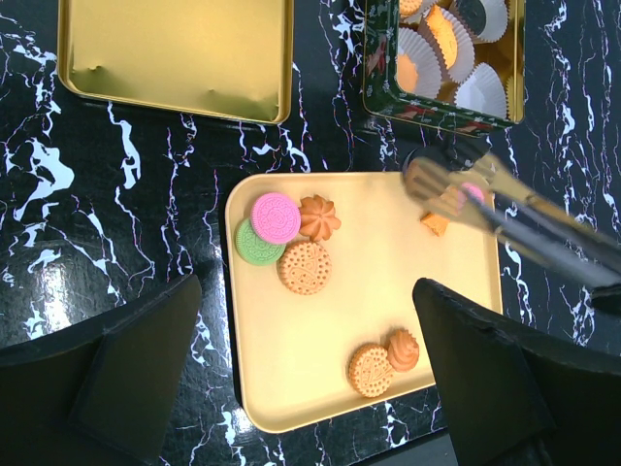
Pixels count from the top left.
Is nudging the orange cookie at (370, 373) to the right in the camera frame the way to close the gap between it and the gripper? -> no
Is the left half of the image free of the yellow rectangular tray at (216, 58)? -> no
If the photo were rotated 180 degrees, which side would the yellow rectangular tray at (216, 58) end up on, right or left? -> right
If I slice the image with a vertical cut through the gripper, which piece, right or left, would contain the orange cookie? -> right
